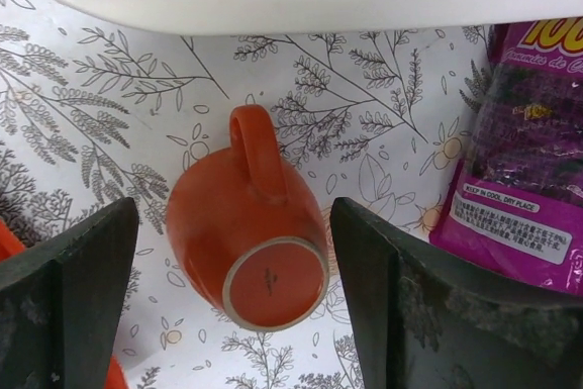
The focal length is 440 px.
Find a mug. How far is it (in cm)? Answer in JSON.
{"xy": [249, 244], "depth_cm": 14.0}
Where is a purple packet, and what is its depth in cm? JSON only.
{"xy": [555, 159], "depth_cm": 16.9}
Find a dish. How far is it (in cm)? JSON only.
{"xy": [369, 1], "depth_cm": 9.6}
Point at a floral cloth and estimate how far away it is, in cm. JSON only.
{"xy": [56, 87], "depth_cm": 16.2}
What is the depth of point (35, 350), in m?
0.076
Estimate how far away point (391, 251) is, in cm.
9.3
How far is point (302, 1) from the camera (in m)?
0.093
